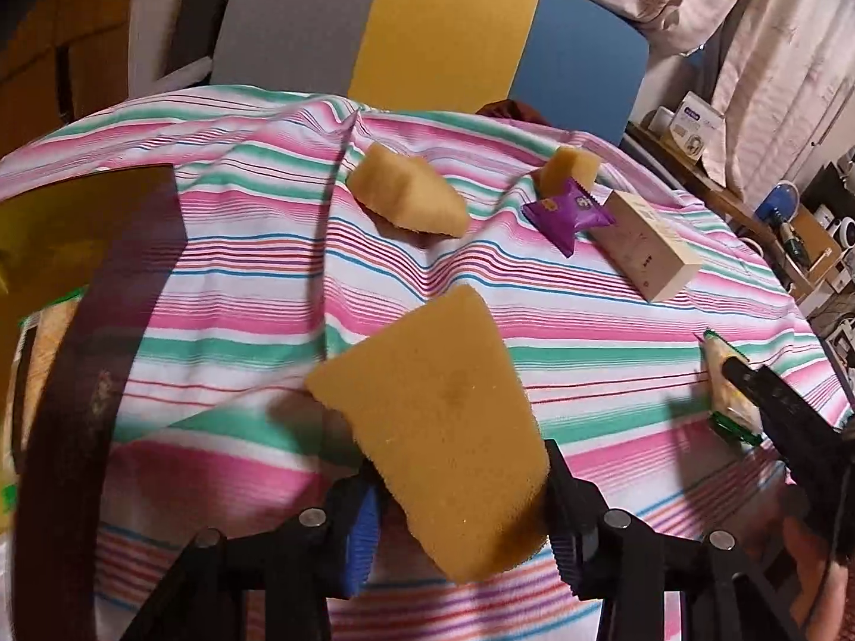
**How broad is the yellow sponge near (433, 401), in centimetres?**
4.5

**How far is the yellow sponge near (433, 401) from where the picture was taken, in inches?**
3.7

